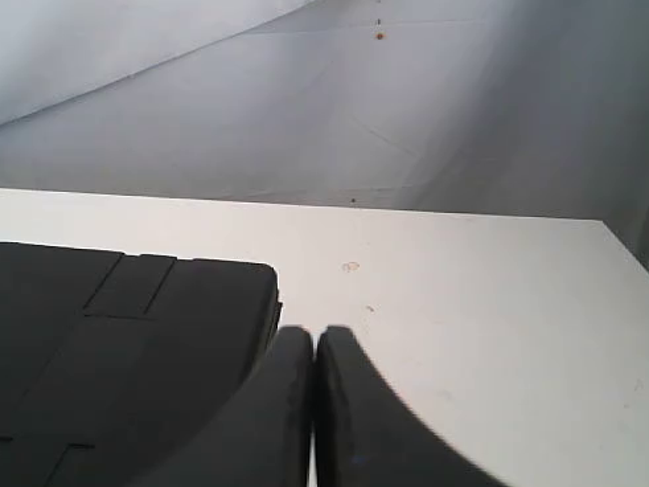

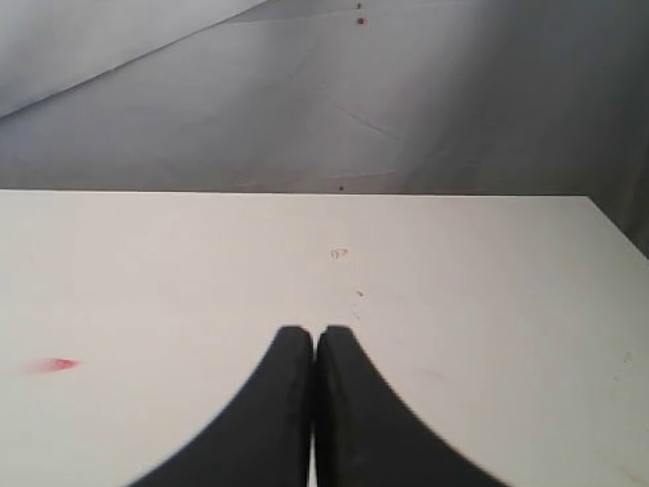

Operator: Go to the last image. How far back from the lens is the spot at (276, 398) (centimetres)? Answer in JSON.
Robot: {"estimate_cm": 8.8}
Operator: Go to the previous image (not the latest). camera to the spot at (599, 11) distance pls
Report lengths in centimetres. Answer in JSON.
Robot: {"estimate_cm": 93.1}
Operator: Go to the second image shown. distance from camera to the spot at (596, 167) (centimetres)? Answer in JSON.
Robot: {"estimate_cm": 105.7}
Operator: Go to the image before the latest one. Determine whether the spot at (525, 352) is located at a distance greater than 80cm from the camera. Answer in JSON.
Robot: {"estimate": false}
